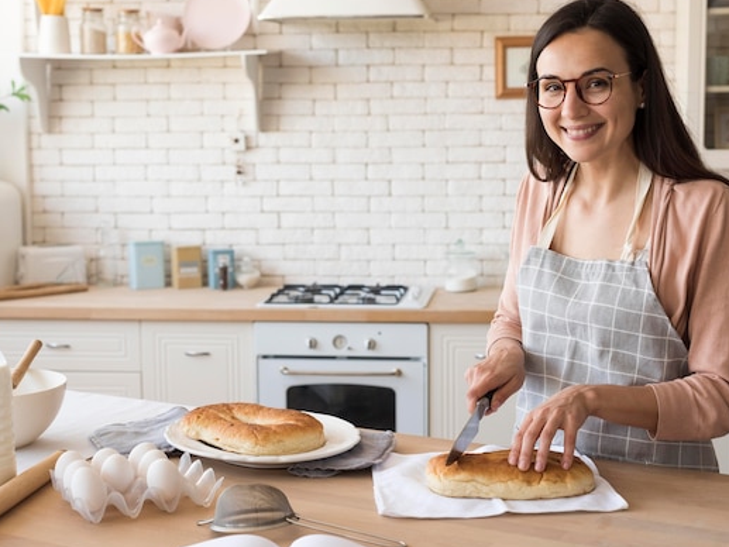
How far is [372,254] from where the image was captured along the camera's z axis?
4.53 meters

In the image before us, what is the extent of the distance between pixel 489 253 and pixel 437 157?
1.50ft

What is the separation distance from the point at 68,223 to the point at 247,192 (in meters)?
0.82

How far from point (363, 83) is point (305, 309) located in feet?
3.52

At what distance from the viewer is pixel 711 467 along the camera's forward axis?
7.12 ft

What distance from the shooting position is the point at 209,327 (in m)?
4.00

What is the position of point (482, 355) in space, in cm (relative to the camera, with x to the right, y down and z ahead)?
(43, 30, 388)

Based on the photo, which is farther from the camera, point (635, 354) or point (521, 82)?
point (521, 82)

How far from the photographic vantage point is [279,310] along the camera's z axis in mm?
3919

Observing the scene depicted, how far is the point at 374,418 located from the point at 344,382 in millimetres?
170

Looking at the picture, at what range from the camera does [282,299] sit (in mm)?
4113

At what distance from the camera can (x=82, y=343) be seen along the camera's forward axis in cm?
407

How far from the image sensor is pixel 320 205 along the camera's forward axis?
4.52 m

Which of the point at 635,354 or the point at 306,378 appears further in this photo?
the point at 306,378

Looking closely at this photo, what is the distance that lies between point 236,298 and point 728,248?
2.49 m

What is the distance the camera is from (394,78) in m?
4.41

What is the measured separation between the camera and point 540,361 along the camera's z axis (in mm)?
2243

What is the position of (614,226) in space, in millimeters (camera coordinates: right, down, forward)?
(516, -98, 2210)

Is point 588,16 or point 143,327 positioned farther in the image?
point 143,327

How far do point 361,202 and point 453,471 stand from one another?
282cm

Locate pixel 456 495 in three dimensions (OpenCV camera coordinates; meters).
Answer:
(0.15, 0.36, 1.74)
